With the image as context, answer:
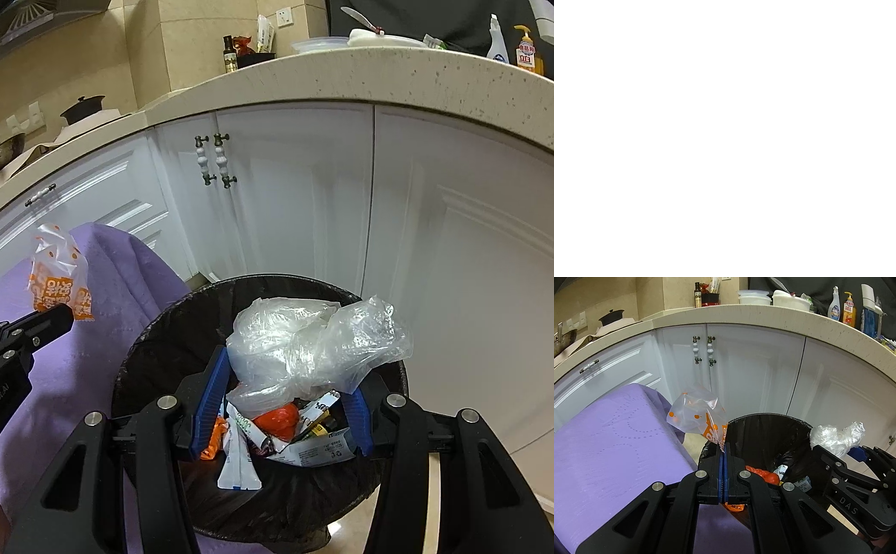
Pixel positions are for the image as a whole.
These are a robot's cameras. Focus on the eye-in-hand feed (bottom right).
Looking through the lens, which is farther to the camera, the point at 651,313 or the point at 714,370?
the point at 651,313

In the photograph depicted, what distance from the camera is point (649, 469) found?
0.14 m

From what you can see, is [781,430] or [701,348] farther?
[701,348]

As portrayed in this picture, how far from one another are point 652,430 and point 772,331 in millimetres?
370

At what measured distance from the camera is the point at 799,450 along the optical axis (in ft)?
1.01

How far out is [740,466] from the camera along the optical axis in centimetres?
9.3

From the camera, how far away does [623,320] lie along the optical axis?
1.720 ft

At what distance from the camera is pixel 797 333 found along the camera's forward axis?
0.26 m

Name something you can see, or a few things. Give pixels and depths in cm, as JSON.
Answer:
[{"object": "purple-covered table", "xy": [611, 447], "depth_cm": 16.1}, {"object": "black-lined trash bin", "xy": [768, 429], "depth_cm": 33.0}]

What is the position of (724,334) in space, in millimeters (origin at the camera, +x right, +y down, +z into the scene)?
(-1, -271, 407)

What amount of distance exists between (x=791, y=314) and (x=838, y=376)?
196 millimetres

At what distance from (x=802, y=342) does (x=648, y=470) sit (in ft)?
1.36

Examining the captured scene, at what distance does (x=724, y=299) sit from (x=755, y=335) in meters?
0.79

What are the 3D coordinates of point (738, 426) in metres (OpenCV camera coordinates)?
(0.029, 0.026, 0.313)

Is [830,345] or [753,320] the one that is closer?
[830,345]

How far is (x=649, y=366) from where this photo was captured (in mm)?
690

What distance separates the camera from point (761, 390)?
1.494 feet

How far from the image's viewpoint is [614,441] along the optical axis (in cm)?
17.1
